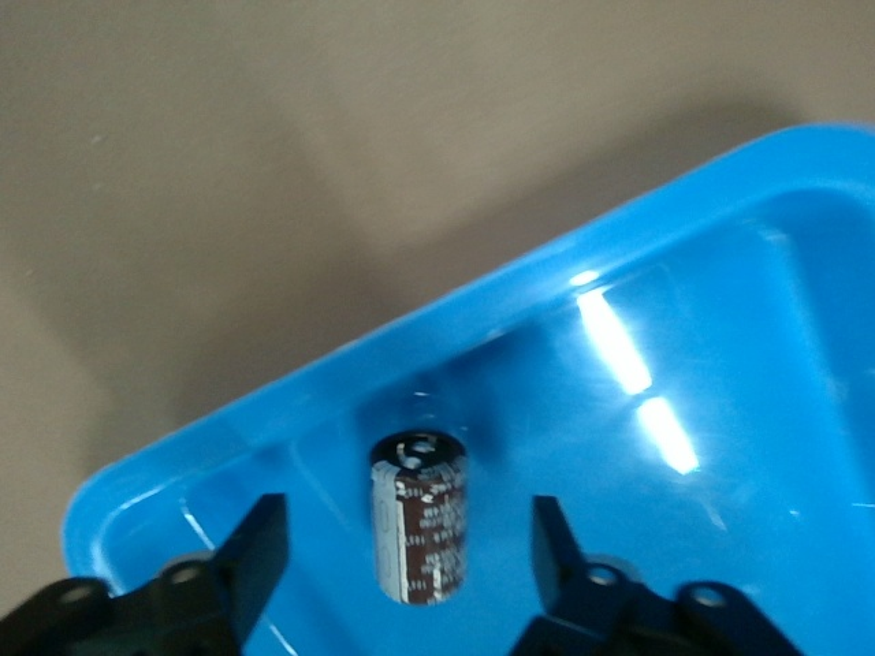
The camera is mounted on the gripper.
Input: Across, is the electrolytic capacitor bigger than 60 mm?
1: No
2: Yes
Output: 1: No
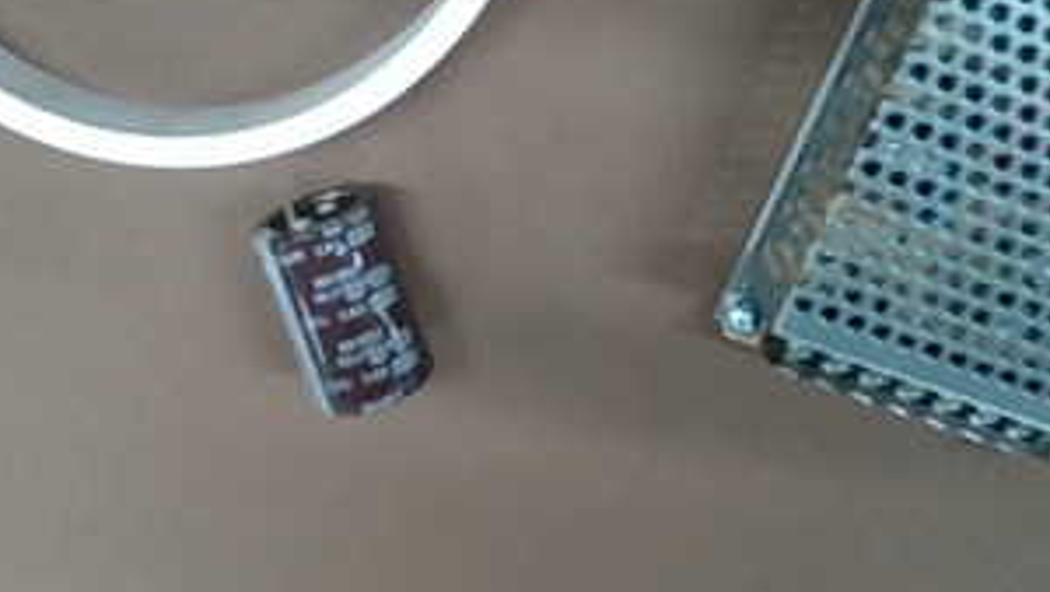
Input: Across, is the small dark capacitor bigger than 58 mm?
1: Yes
2: No
Output: 2: No
